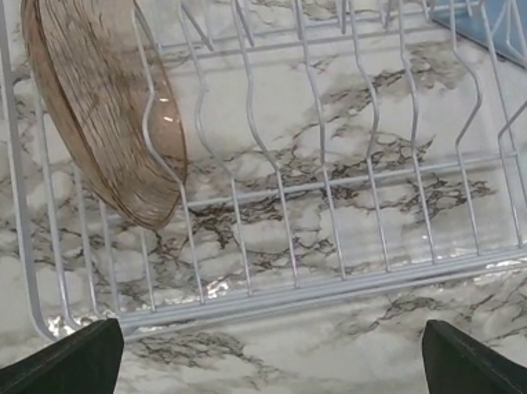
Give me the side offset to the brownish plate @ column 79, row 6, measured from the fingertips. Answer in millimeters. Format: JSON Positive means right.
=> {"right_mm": -106}
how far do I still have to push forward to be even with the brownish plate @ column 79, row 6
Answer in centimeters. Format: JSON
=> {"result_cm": 20.5}
